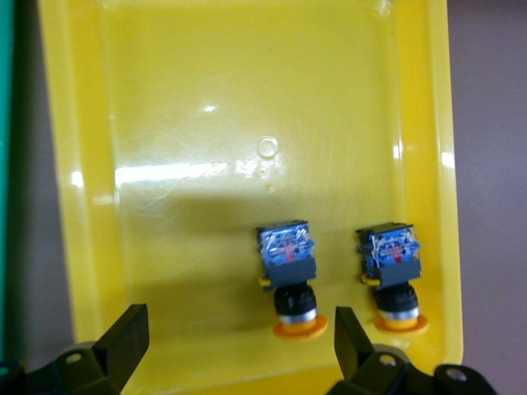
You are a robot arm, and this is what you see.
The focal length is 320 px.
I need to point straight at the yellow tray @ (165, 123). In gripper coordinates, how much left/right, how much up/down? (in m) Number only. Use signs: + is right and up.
(-0.06, 0.10)
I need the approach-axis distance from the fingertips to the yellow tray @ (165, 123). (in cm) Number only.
7
